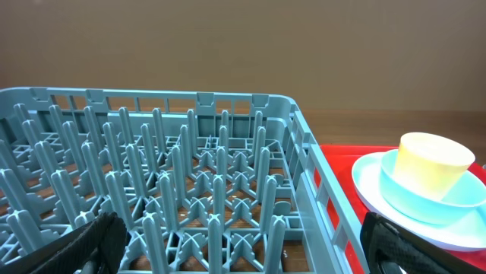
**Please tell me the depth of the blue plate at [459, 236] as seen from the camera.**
292 millimeters.

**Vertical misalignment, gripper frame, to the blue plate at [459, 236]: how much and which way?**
Down by 162 millimeters.

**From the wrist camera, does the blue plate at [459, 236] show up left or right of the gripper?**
Right.

